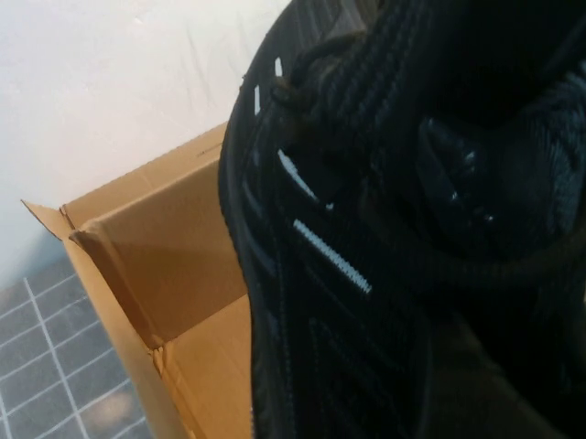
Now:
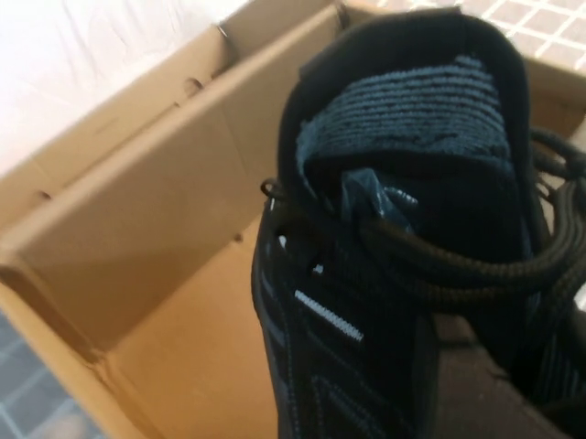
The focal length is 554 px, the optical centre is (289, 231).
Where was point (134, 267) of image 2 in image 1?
[203, 263]
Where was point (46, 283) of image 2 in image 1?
[122, 258]
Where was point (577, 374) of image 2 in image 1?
on the gripper
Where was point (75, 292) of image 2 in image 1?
[146, 274]
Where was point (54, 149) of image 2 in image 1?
[161, 162]
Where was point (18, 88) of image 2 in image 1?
[140, 104]
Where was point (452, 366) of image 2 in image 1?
on the gripper
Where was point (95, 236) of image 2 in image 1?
[172, 224]
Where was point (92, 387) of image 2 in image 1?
[133, 339]
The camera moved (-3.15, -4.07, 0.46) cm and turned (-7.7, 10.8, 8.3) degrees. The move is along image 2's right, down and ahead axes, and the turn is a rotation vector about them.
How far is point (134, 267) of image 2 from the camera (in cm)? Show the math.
In image 1: (203, 263)
Lens distortion: small
Without the rotation = (203, 263) rotated by (7.7, -10.8, -8.3) degrees = (92, 209)
Shift in y = 209 - 267 = -58 px
Pixels from centre = 209 - 231 = -22 px
Depth = (focal length × move down - pixels from centre × move ahead) / shift = (554 × (-4.07) - (-22) × 0.46) / (-58) = (-2254.78 - (-10.12)) / (-58) = -2244.66 / (-58) = 38.7 cm
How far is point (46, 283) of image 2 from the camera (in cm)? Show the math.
In image 1: (122, 258)
Lens distortion: small
Without the rotation = (122, 258) rotated by (7.7, -10.8, -8.3) degrees = (1, 216)
Shift in y = 216 - 283 = -67 px
Pixels from centre = 216 - 231 = -15 px
Depth = (focal length × move down - pixels from centre × move ahead) / shift = (554 × (-4.07) - (-15) × 0.46) / (-67) = (-2254.78 - (-6.9)) / (-67) = -2247.88 / (-67) = 33.6 cm
